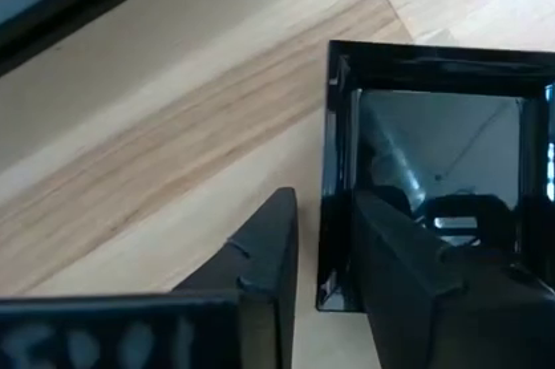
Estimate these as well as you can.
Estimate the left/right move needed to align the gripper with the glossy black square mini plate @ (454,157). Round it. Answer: From here, 0.03 meters to the right.
